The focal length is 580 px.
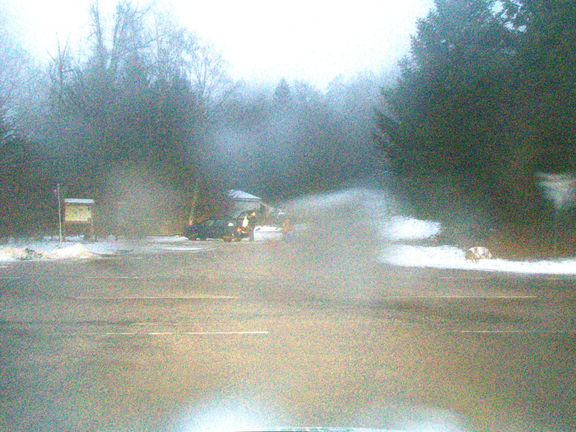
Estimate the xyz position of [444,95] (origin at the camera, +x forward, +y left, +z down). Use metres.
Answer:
(36.57, -9.80, -7.18)

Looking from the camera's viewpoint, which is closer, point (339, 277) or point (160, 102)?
point (339, 277)

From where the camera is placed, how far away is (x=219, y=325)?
323 inches

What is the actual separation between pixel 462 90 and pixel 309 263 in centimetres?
1818

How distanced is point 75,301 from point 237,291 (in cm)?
309

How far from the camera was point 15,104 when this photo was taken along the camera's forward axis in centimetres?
2539

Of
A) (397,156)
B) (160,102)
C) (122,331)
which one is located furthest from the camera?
(397,156)

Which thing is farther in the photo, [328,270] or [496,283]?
[328,270]

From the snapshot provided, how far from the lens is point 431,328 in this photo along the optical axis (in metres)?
8.13

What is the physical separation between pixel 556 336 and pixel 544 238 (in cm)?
1632

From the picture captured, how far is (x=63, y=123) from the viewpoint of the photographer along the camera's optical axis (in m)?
28.8

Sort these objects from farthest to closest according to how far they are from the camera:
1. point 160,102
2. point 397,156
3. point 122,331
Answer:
point 397,156 → point 160,102 → point 122,331

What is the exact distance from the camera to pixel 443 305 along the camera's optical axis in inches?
405

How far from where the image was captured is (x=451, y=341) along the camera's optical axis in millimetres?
7396

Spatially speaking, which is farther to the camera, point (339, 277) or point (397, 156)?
point (397, 156)

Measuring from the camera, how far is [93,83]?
31.0 metres

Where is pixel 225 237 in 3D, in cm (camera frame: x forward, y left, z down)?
(3645, 390, 126)

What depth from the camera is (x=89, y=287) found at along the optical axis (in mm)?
12355

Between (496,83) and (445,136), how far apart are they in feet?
22.3

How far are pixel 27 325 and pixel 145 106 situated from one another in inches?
1022

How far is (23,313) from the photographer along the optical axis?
352 inches

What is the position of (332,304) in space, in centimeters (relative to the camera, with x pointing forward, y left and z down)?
(1009, -77, 146)

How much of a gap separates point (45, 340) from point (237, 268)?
10.0 meters
